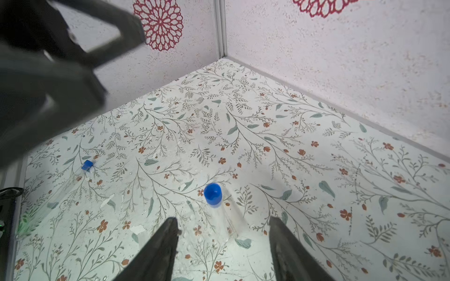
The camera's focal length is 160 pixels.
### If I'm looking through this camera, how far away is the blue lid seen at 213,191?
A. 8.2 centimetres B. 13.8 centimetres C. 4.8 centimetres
B

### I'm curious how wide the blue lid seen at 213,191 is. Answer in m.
0.015 metres.

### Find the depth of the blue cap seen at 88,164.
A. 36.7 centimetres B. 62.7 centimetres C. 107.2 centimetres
A

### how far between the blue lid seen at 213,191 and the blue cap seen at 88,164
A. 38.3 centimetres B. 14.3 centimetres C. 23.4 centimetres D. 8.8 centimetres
A

